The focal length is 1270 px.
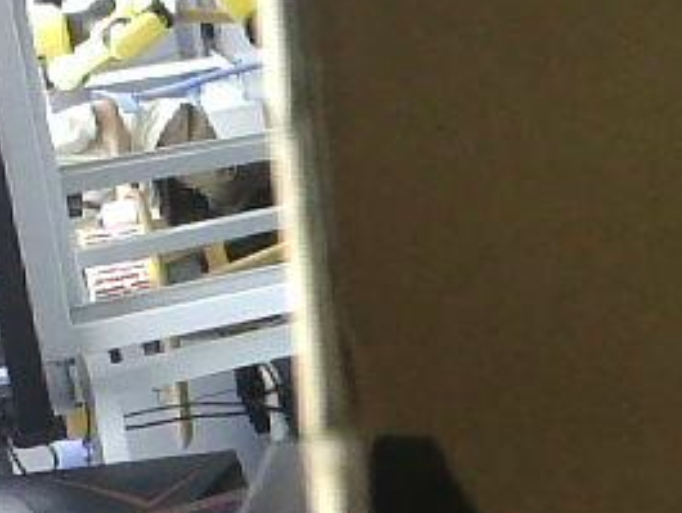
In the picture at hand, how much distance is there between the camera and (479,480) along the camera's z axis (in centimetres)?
15.6

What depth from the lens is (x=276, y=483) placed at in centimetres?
10.7

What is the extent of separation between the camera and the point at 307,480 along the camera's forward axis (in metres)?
0.106

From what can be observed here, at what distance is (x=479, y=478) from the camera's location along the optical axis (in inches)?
6.14
